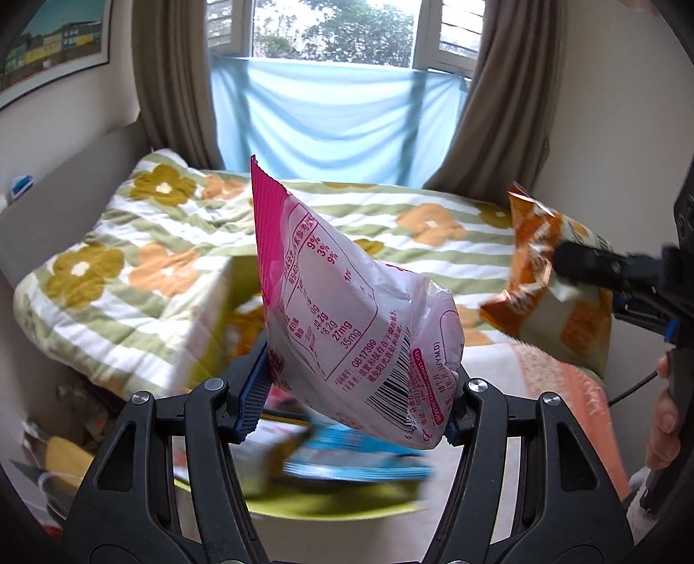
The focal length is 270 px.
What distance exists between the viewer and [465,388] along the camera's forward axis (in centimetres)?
7.6

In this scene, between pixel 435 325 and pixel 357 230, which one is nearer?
pixel 435 325

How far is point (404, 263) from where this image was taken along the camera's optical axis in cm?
82.6

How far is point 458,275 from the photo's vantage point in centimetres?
79.8

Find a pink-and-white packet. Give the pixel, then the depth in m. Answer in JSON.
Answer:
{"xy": [347, 313], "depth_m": 0.078}

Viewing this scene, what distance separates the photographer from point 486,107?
96.1 cm

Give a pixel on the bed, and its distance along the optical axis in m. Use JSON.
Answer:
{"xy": [143, 278], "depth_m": 0.626}

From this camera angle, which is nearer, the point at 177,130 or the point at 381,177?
the point at 177,130

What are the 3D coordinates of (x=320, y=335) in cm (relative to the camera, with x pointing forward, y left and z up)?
(8.0, 0.8, -2.1)

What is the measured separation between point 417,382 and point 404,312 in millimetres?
23

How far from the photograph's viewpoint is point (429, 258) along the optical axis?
2.783ft

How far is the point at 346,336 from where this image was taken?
7.8cm

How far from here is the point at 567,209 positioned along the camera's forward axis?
0.838 meters

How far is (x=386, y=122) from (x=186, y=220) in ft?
3.338

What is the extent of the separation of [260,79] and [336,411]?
1.402 meters

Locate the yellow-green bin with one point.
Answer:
(330,506)

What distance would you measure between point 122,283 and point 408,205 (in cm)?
107.5

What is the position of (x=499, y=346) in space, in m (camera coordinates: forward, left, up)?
(0.412, -0.278, -0.143)

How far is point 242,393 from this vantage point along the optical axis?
0.072 m

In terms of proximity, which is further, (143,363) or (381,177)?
(381,177)
